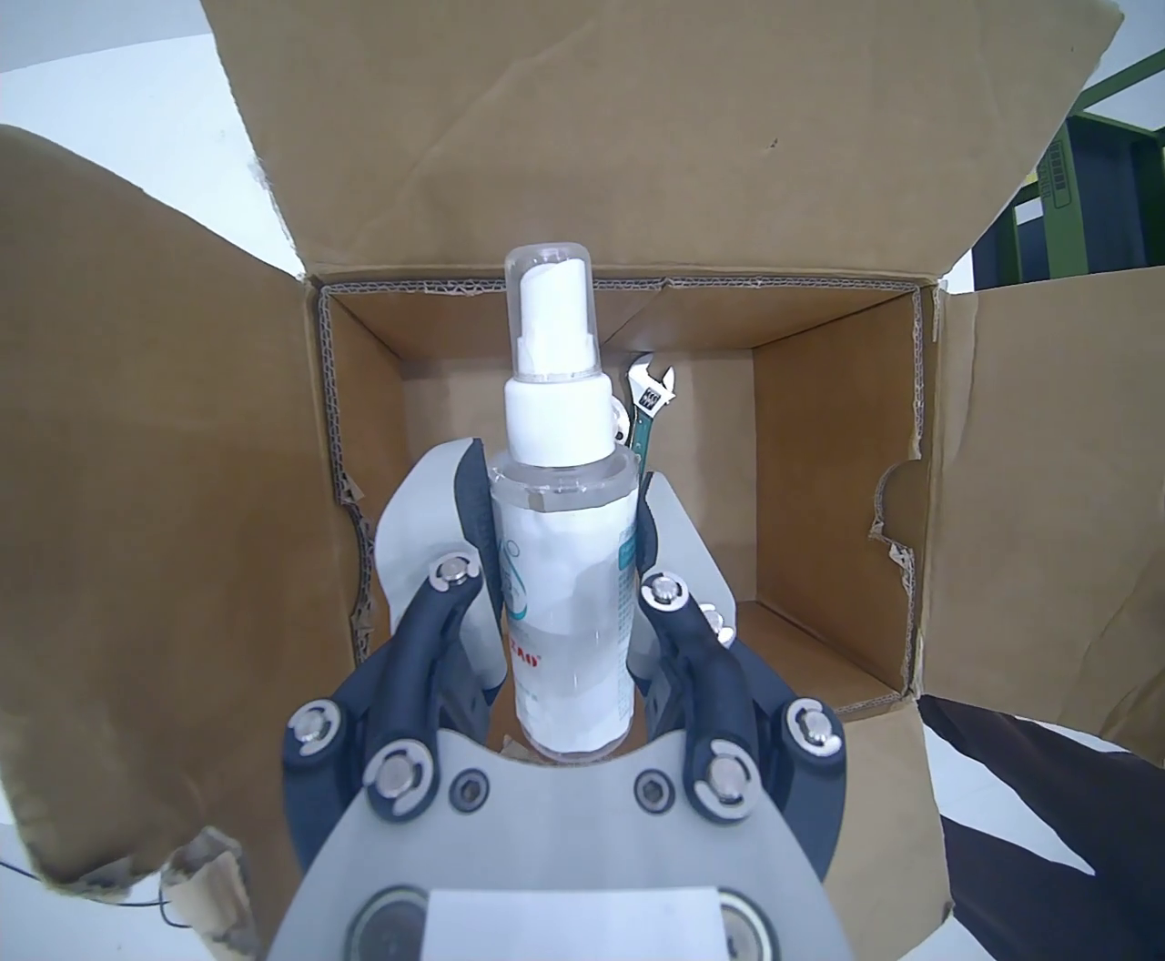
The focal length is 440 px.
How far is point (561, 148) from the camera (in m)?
0.136
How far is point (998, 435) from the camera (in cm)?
20.9
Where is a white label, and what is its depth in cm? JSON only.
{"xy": [568, 565], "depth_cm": 10.6}
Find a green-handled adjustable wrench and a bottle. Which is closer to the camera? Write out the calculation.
Green-handled adjustable wrench: pixel (649, 391), depth: about 34.7 cm
Bottle: pixel (564, 485), depth: about 9.8 cm
Comparison: 9.8 < 34.7
Closer to the camera: bottle
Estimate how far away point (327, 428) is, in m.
0.183
